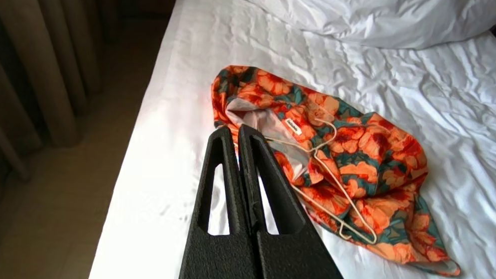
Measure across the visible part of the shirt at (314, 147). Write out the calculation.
True span: about 57.4 cm
Edges: (211, 84), (434, 221)
Span in pixels = sqrt((434 - 211)^2 + (221 - 84)^2) = 262 px
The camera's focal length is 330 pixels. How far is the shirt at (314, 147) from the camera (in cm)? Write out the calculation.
Distance from the camera = focal length * true span / span in pixels = 330 * 57.4 / 262 = 72.3 cm
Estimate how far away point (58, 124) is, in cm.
134.7
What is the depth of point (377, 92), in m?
0.924
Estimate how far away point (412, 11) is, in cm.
101.0
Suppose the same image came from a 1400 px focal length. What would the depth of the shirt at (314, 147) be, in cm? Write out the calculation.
Distance from the camera = focal length * true span / span in pixels = 1400 * 57.4 / 262 = 306.7 cm
